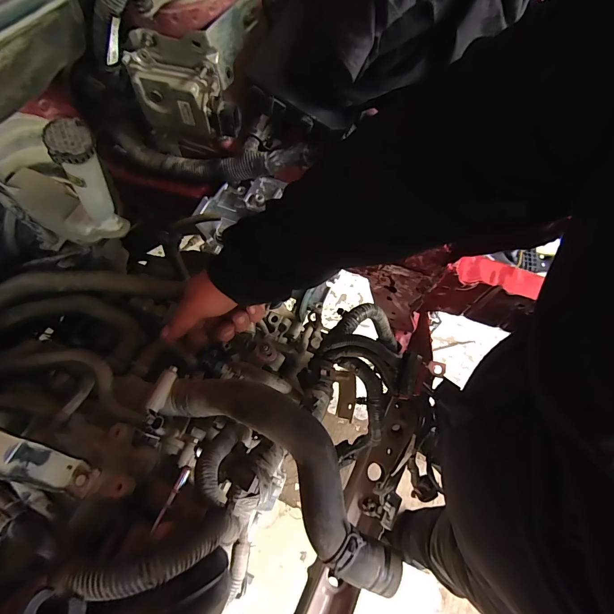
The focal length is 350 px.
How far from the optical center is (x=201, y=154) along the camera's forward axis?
0.632m

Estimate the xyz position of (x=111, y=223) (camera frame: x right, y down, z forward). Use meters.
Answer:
(-0.221, -0.095, 0.397)

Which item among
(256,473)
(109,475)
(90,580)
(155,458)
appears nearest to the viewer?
(90,580)

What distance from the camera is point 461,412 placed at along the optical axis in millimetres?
330

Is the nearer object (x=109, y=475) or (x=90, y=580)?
(x=90, y=580)

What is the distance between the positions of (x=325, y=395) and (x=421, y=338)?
0.413 m

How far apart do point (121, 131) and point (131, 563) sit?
0.641 meters

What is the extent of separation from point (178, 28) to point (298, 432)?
0.514 meters

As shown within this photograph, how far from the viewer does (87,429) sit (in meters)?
0.341

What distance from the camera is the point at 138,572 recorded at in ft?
0.758

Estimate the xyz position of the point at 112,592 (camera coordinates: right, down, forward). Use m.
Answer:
(-0.126, 0.185, 0.228)

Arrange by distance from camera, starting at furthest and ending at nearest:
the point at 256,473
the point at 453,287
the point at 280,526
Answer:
the point at 280,526 → the point at 453,287 → the point at 256,473

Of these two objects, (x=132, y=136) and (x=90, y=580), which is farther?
(x=132, y=136)

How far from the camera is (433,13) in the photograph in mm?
377

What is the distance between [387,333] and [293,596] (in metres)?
0.994

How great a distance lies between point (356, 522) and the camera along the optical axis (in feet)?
2.243

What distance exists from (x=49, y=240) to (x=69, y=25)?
0.253 metres

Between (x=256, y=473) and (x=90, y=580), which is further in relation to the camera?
(x=256, y=473)

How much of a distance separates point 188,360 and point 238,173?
317 mm

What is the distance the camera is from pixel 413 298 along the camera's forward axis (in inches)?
26.50

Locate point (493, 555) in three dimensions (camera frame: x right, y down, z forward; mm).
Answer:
(157, 210, 297)

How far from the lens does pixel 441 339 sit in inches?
56.21

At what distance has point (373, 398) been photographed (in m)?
0.562
